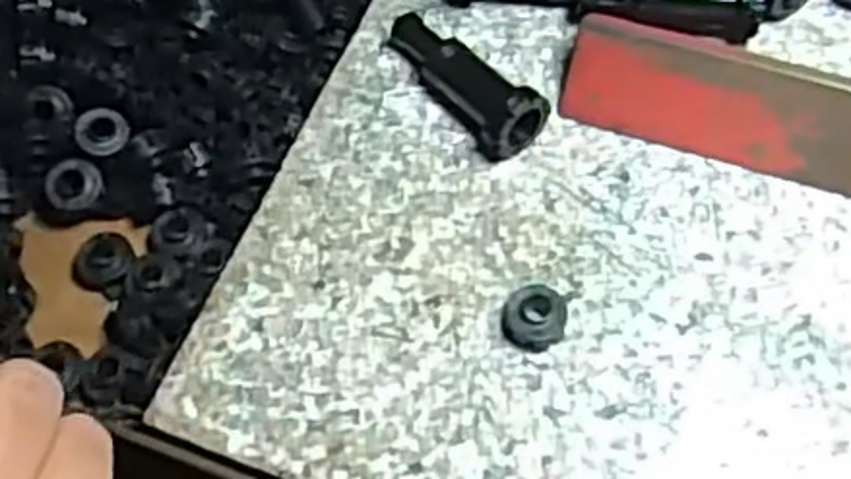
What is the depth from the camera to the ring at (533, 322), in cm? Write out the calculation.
Edge pixels: (499, 318), (568, 318)
Actual size across the view ≈ 2.1 cm
Size in pixels = 568 − 499 = 69 px
Focal length ≈ 1100 px
Distance from the camera = focal length × actual size ÷ size in pixels = 1100 × 2.1 ÷ 69 = 33.5 cm
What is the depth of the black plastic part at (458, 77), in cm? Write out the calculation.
Edge pixels: (386, 41), (537, 138)
Actual size across the view ≈ 6.4 cm
Size in pixels = √((537 − 386)² + (138 − 41)²) = 179 px
Distance from the camera = focal length × actual size ÷ size in pixels = 1100 × 6.4 ÷ 179 = 39.3 cm
